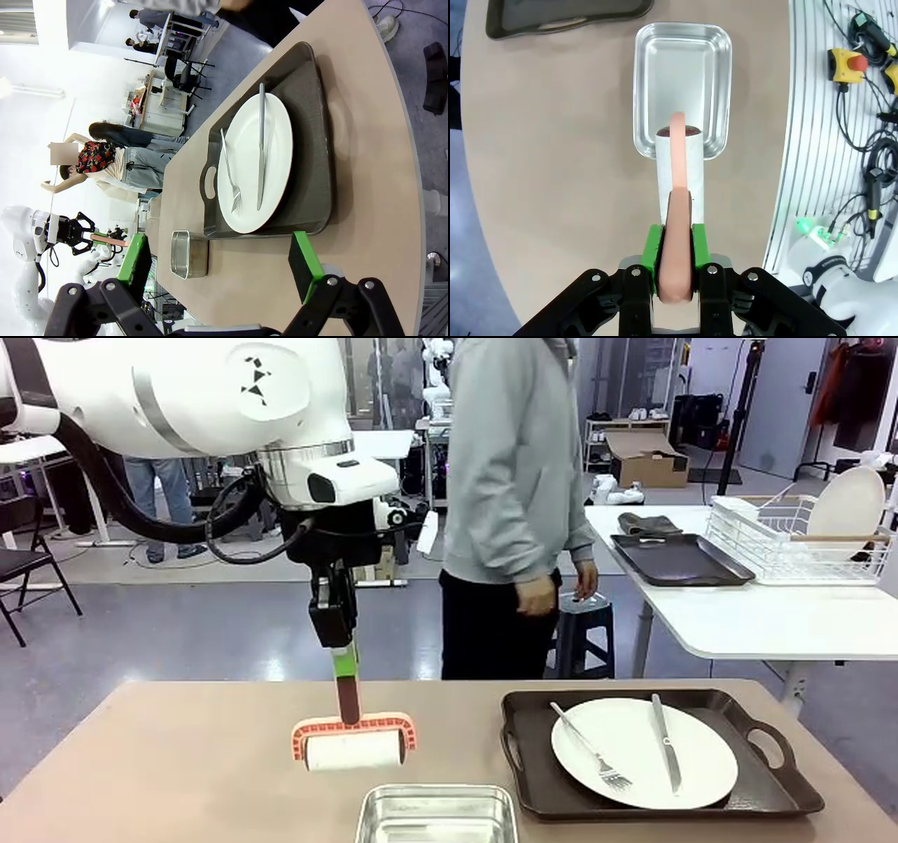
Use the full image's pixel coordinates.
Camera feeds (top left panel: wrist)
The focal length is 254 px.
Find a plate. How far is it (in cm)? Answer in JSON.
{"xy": [276, 126], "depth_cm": 40.3}
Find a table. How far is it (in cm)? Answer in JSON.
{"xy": [364, 126], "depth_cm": 26.5}
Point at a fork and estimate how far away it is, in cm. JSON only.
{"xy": [230, 175], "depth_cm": 52.3}
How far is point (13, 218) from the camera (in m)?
0.543
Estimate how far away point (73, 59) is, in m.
3.928
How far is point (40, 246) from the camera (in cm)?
54.6
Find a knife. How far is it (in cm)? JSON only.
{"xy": [261, 148], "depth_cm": 42.5}
